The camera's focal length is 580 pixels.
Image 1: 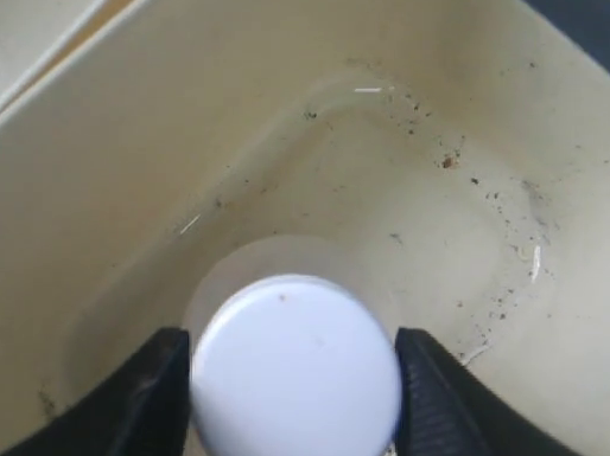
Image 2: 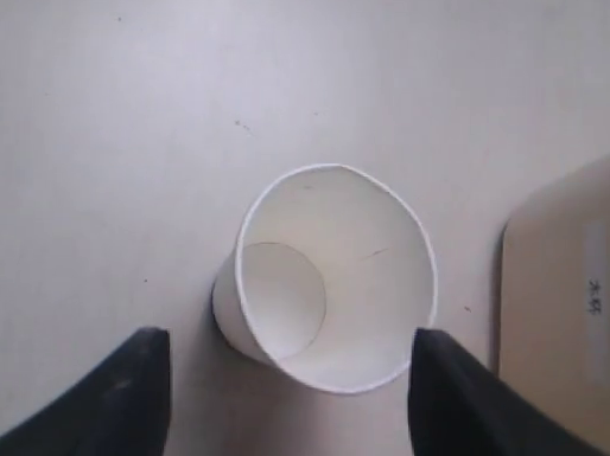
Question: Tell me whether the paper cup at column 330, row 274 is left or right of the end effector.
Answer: right

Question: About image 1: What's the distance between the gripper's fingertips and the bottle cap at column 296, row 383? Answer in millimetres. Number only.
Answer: 18

